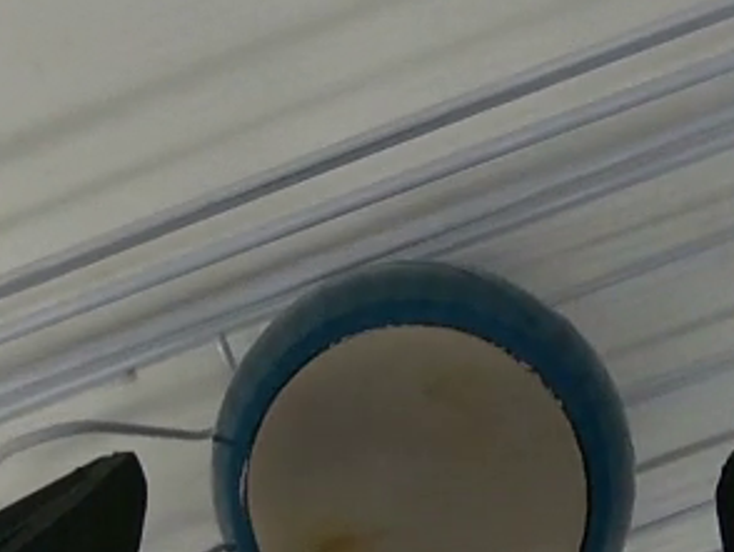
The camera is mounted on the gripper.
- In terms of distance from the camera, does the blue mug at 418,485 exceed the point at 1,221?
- No
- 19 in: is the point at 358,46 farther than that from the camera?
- No
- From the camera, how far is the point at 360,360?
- ~7.0 in
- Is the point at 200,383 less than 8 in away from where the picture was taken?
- No
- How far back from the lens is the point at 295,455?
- ~7.1 in
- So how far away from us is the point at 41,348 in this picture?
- ~10.8 in
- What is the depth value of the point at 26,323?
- ~10.8 in
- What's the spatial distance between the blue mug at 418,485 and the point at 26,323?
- ~5.6 in
